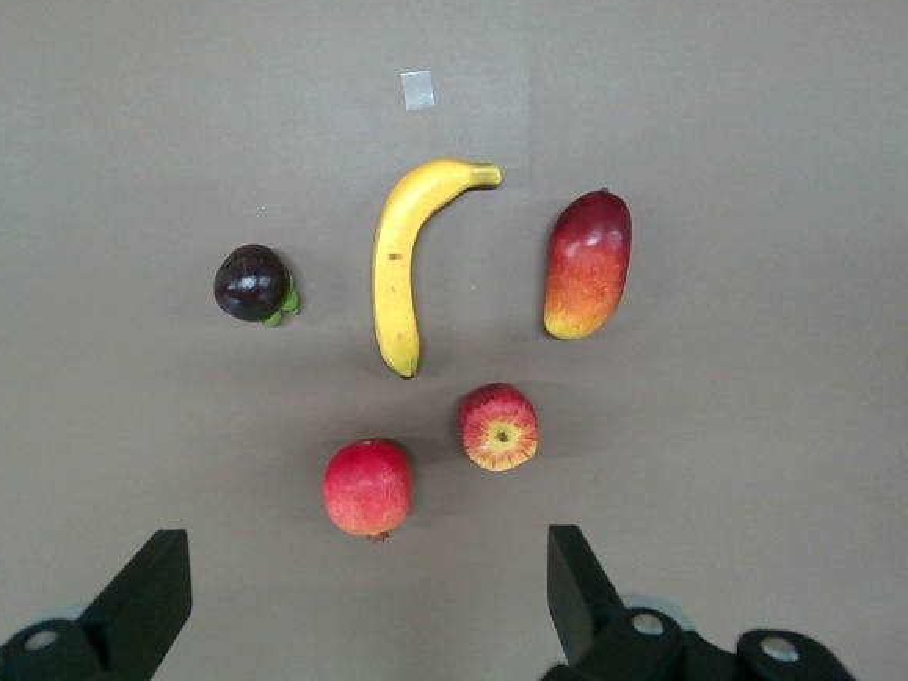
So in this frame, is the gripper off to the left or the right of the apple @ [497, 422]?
left

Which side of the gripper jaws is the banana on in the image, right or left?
right

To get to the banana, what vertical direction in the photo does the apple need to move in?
up

